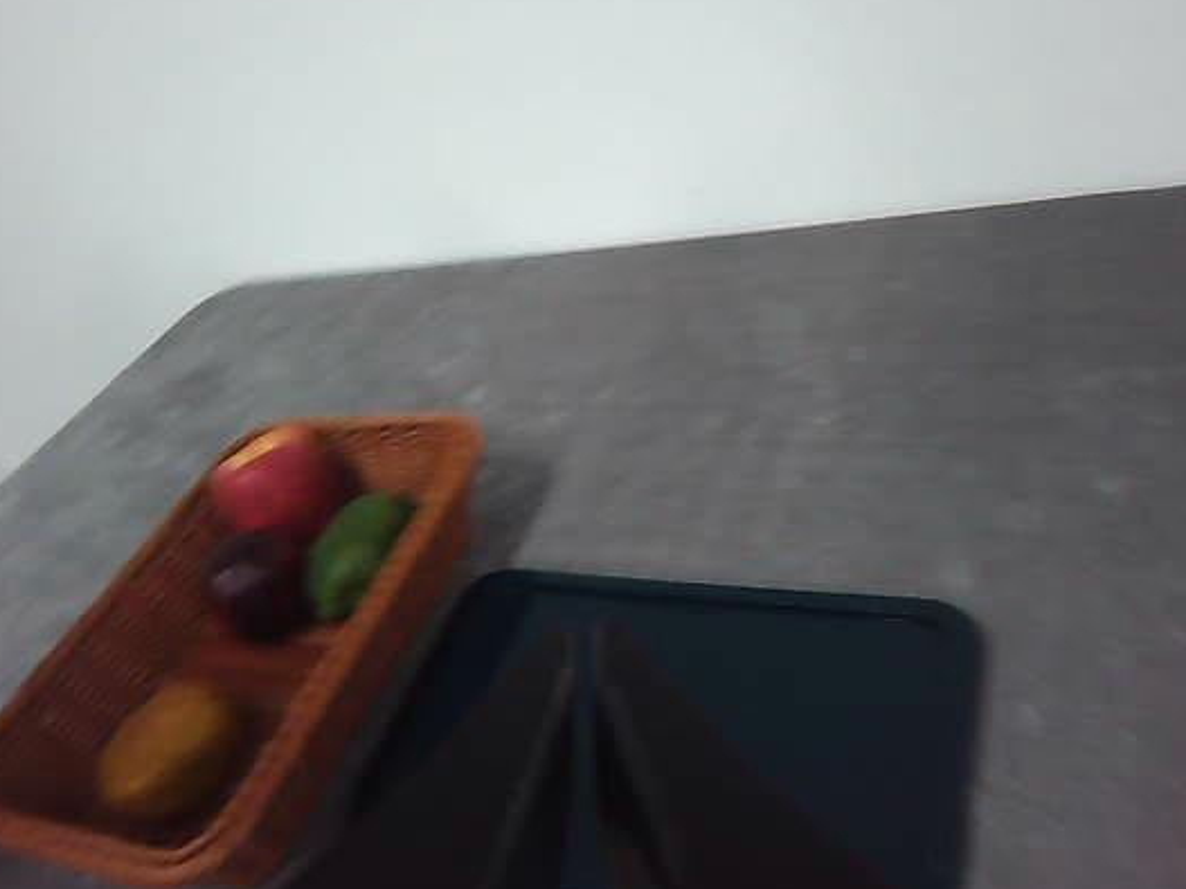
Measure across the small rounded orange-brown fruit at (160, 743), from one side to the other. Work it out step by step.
Real size ≈ 5.7 cm
Edges: (131, 714), (212, 795)
Apparent size = √((212 - 131)² + (795 - 714)²) = 115 px
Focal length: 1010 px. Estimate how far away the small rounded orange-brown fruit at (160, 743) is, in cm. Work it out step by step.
Depth = focal length × real size / apparent size = 1010 × 5.7 / 115 = 50.1 cm
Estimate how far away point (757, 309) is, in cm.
70.1
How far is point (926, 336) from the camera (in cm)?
61.8
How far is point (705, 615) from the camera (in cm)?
49.8
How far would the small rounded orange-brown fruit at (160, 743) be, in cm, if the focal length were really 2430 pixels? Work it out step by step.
Depth = focal length × real size / apparent size = 2430 × 5.7 / 115 = 120.4 cm
